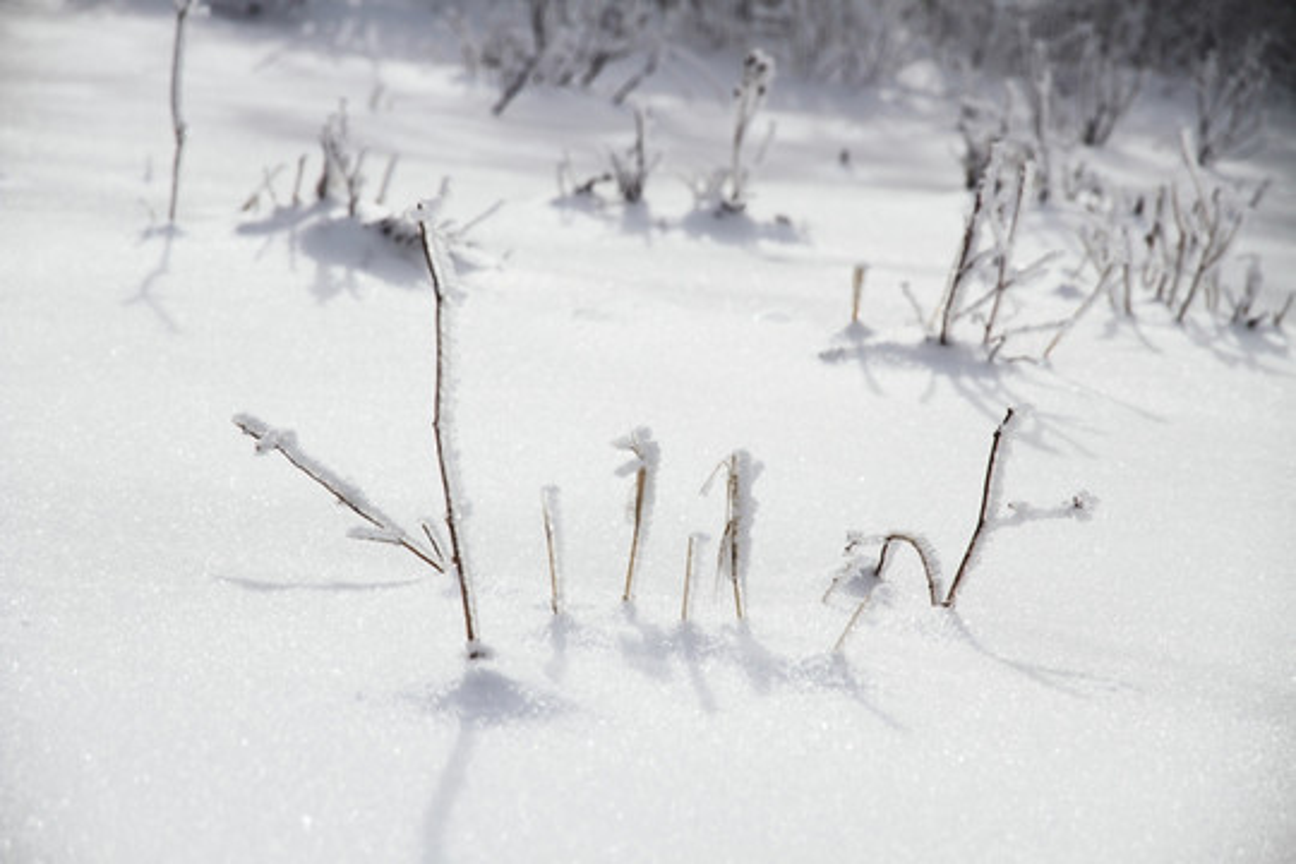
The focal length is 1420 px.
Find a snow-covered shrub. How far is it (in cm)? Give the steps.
Pixel: (990, 248)
Opposite edges: (951, 342), (1014, 147)
Apparent size = √((1014 − 951)² + (342 − 147)²) = 205 px
Actual size ≈ 16.0 cm
Distance from the camera = focal length × actual size ÷ apparent size = 1420 × 16.0 ÷ 205 = 110.8 cm
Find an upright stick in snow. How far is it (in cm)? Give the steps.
Pixel: (438, 430)
Opposite edges: (423, 219), (471, 656)
Apparent size = √((471 − 423)² + (656 − 219)²) = 440 px
Actual size ≈ 20.3 cm
Distance from the camera = focal length × actual size ÷ apparent size = 1420 × 20.3 ÷ 440 = 65.5 cm
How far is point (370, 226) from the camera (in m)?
1.204
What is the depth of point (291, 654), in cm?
72.3
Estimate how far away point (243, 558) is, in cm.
78.5
